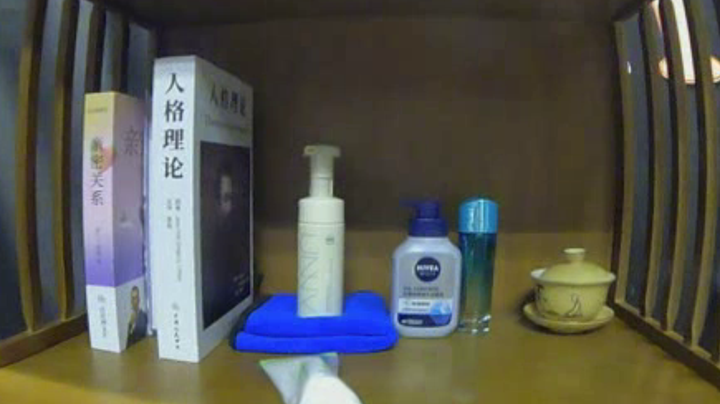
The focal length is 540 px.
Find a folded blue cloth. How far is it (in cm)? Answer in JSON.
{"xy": [320, 333], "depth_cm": 43.5}
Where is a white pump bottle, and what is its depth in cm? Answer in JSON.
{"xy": [320, 237], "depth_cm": 48.9}
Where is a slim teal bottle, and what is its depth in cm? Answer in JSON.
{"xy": [477, 259], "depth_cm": 47.2}
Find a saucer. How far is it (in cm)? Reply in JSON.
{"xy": [570, 325], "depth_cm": 44.4}
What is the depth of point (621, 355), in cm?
38.8
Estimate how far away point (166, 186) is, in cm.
39.8
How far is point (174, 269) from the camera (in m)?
0.40
